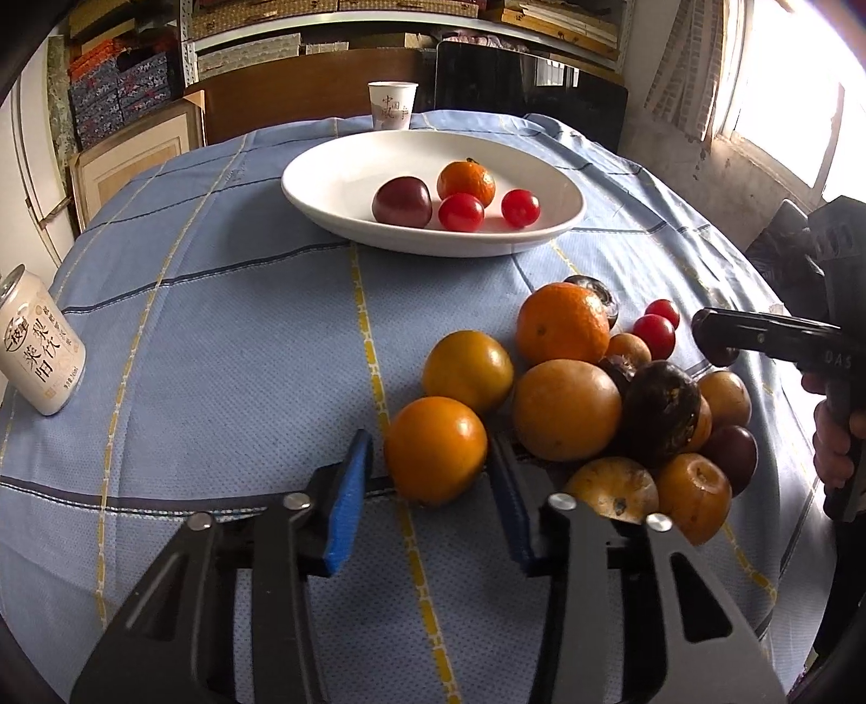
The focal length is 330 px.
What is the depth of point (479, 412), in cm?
13.0
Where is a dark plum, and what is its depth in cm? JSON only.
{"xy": [402, 202], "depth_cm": 19.5}
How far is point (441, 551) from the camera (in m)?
0.111
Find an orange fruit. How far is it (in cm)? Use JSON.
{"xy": [436, 450], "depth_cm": 10.3}
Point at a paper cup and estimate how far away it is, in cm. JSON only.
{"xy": [393, 106], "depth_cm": 37.3}
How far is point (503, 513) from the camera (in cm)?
9.0
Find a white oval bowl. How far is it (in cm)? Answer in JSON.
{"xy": [325, 179], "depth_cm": 26.3}
